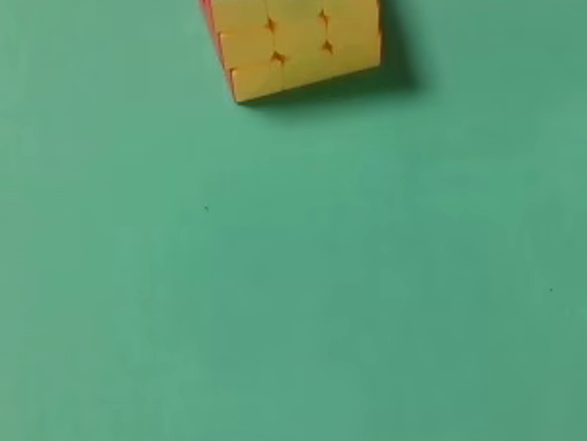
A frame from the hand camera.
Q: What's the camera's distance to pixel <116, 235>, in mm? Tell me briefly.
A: Seen from the camera, pixel <116, 235> lies at a depth of 404 millimetres.
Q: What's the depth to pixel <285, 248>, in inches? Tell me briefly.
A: From the lens, pixel <285, 248> is about 15.7 inches away.
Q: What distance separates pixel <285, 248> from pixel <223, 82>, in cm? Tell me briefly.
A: A straight line from pixel <285, 248> to pixel <223, 82> would be 7.4 centimetres long.
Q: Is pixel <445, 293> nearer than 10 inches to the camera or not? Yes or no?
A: No.
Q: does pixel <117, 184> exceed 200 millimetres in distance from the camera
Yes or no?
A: Yes.
